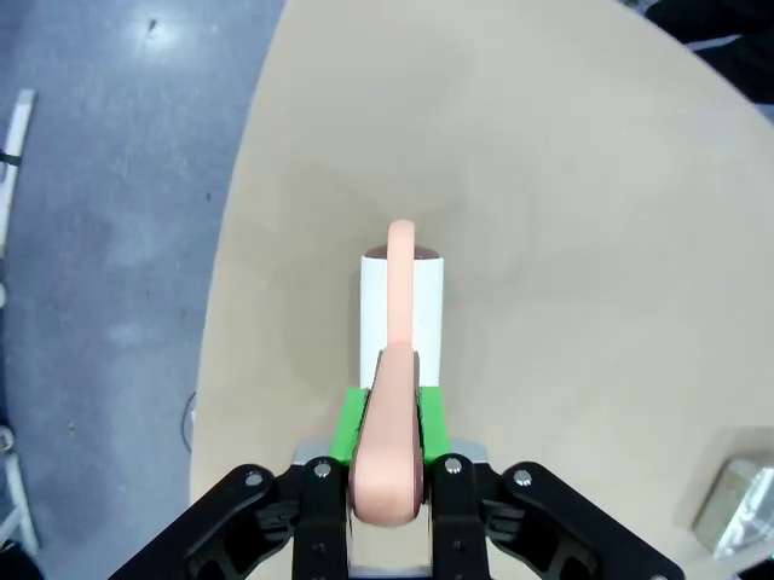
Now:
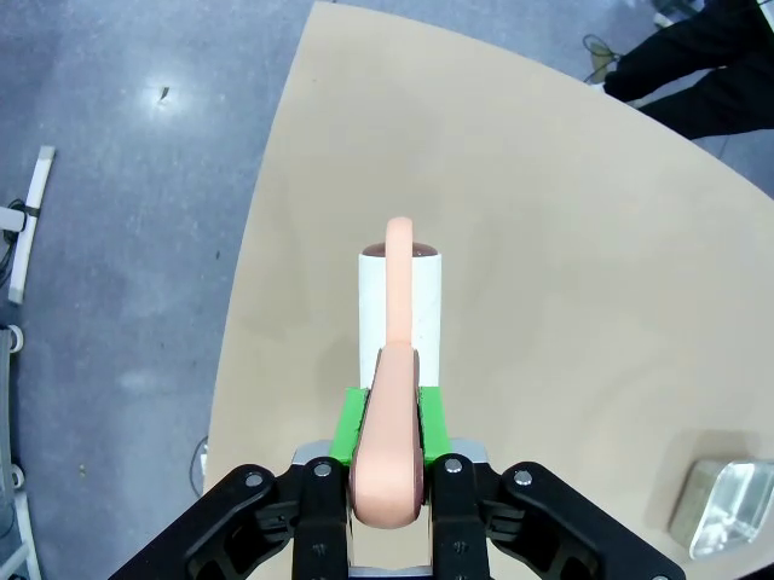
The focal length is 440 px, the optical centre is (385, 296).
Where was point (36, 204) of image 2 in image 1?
[17, 152]
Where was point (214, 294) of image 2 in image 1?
[205, 238]
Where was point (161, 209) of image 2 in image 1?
[148, 148]
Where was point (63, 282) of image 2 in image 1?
[45, 230]
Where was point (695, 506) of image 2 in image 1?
[725, 508]
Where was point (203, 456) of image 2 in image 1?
[193, 412]
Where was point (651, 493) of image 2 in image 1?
[681, 493]
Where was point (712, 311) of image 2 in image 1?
[764, 298]
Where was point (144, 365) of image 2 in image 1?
[131, 316]
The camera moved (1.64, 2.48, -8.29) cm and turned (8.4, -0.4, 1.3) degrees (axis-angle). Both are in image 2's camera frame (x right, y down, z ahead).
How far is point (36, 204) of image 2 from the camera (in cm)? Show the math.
Match in image 1: (17, 152)
Lens distortion: too large to triangulate
Depth by eye ≈ 102.0 cm
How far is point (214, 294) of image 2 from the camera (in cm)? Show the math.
Match in image 1: (205, 238)
Lens distortion: too large to triangulate
Depth by eye ≈ 114.5 cm
